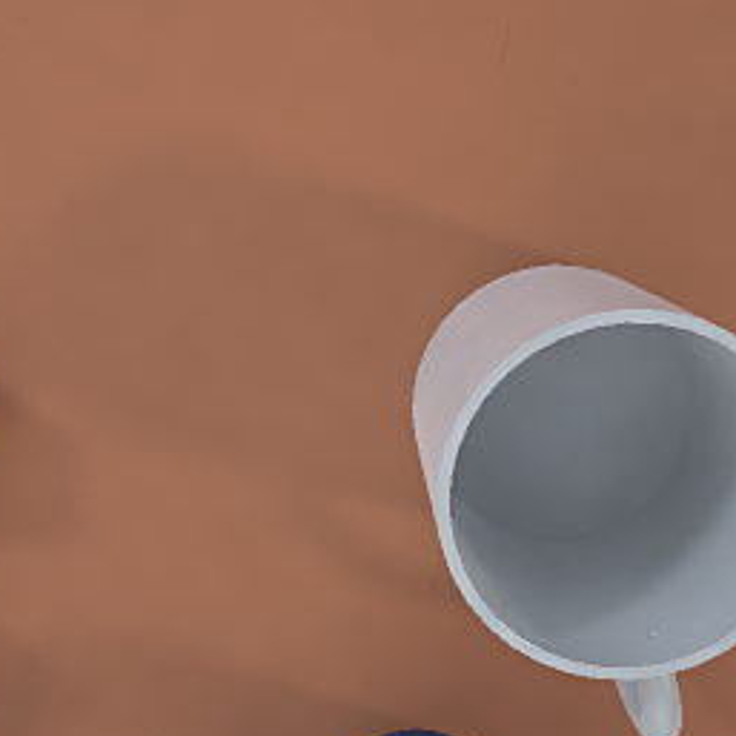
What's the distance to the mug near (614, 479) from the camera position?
It's roughly 13.0 in from the lens.
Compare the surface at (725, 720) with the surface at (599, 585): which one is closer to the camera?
It's the surface at (599, 585).
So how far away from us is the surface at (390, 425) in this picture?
It's about 13.0 in away.
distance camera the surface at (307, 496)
It's roughly 13.2 in from the lens.
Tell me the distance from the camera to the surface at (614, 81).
That's 12.2 in.
